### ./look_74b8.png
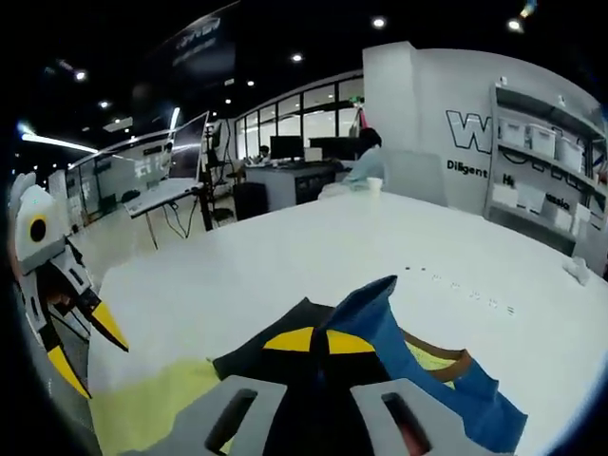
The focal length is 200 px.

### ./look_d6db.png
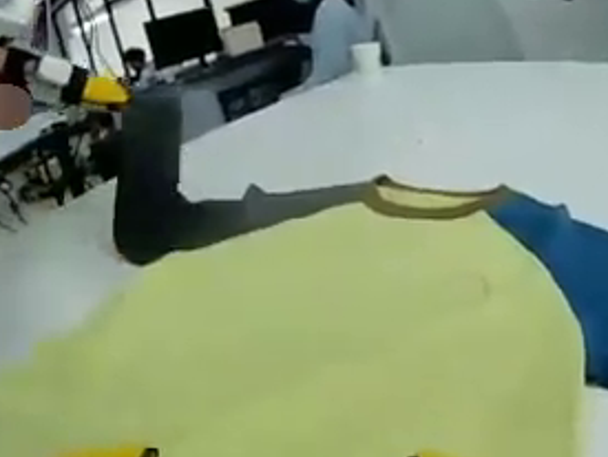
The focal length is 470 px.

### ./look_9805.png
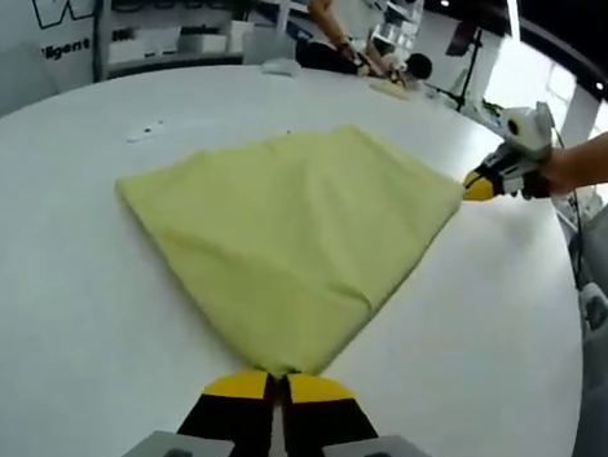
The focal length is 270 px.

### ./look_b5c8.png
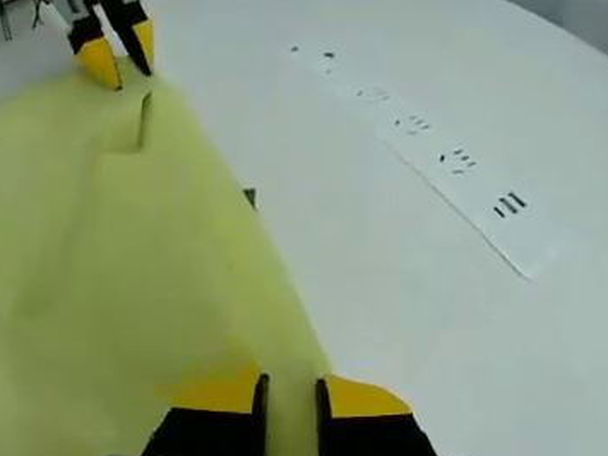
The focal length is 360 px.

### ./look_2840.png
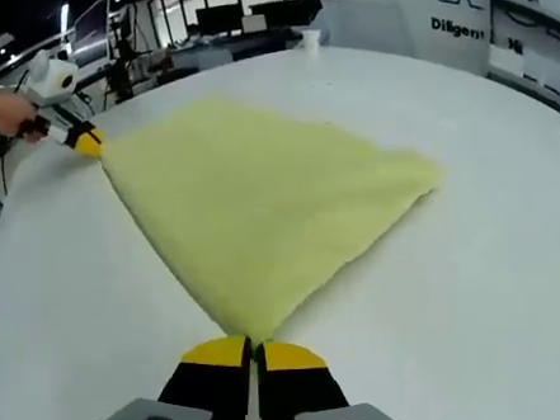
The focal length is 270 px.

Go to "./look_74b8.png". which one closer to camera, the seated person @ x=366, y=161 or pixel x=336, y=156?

The seated person @ x=366, y=161

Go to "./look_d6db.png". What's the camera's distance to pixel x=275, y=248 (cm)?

38 cm

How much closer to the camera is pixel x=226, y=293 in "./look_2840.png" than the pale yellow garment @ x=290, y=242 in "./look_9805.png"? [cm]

3 cm

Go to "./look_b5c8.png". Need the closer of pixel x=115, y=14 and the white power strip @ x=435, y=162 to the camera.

The white power strip @ x=435, y=162

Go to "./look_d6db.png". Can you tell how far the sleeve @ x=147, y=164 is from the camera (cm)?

44 cm

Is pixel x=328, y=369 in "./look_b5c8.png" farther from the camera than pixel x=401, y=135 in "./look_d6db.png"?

No

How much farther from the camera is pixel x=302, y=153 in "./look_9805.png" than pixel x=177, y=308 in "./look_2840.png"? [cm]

13 cm

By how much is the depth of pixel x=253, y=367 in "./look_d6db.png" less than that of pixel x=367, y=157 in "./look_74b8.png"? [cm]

158 cm

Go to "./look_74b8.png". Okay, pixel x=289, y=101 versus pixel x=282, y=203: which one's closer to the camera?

Pixel x=282, y=203

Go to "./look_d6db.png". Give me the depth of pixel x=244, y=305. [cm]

32 cm

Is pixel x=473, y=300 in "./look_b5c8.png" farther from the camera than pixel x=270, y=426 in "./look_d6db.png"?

No

